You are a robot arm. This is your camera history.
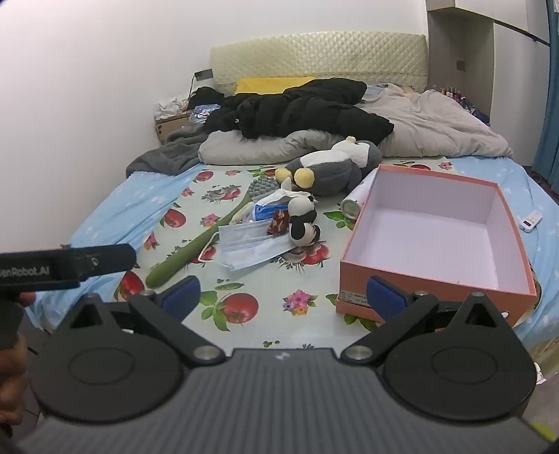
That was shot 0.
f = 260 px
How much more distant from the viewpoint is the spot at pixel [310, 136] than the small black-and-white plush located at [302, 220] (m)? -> 0.327 m.
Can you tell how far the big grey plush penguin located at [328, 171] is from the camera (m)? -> 0.618 m.
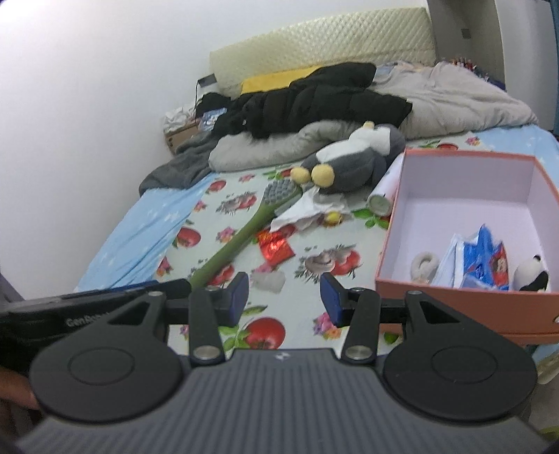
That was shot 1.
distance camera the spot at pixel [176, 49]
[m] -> 1.766 m.
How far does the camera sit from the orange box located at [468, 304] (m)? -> 0.212 m.
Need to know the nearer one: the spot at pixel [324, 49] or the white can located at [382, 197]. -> The white can located at [382, 197].
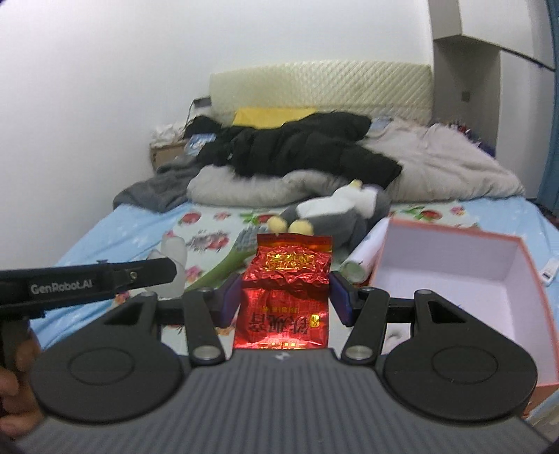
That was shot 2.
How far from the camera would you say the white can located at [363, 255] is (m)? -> 0.499 m.
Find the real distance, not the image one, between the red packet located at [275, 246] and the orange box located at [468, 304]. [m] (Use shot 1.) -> 0.391 m.
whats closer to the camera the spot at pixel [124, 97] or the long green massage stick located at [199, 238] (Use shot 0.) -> The long green massage stick located at [199, 238].
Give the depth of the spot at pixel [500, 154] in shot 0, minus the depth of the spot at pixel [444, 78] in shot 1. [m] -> -0.161 m.
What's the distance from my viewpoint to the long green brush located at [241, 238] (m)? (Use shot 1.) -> 0.569 m.
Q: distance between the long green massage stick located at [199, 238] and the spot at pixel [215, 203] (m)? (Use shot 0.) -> 0.181 m.
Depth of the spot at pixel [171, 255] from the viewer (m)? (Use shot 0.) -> 0.532 m.
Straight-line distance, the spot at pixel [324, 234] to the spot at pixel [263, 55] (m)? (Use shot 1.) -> 1.814 m.
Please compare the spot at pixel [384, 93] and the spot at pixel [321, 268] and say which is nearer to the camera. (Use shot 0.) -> The spot at pixel [321, 268].
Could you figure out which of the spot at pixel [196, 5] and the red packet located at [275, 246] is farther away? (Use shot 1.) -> The spot at pixel [196, 5].
